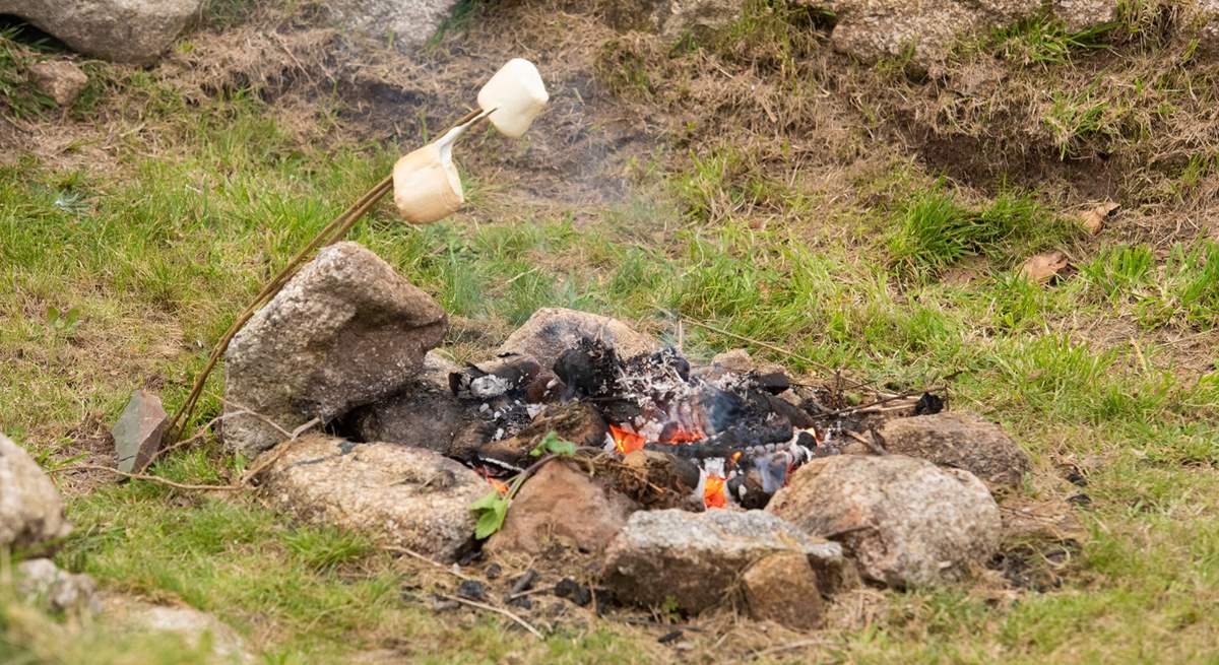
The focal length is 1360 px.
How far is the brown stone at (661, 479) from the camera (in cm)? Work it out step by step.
Edges: (608, 475), (700, 479)
True size ≈ 30.5 cm
Size in pixels = √((700 - 608)² + (479 - 475)²) = 92 px
Depth = focal length · true size / size in pixels = 1360 · 30.5 / 92 = 450.9 cm
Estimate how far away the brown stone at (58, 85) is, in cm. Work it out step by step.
Edges: (34, 64), (76, 97)
True size ≈ 29.2 cm
Size in pixels = √((76 - 34)² + (97 - 64)²) = 53 px
Depth = focal length · true size / size in pixels = 1360 · 29.2 / 53 = 749.3 cm
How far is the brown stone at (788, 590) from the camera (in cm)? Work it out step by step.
Edges: (741, 592), (820, 592)
True size ≈ 22.5 cm
Size in pixels = 820 - 741 = 79 px
Depth = focal length · true size / size in pixels = 1360 · 22.5 / 79 = 387.3 cm
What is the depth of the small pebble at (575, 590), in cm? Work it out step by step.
Edges: (555, 584), (592, 600)
True size ≈ 12.0 cm
Size in pixels = √((592 - 555)² + (600 - 584)²) = 40 px
Depth = focal length · true size / size in pixels = 1360 · 12.0 / 40 = 408.0 cm
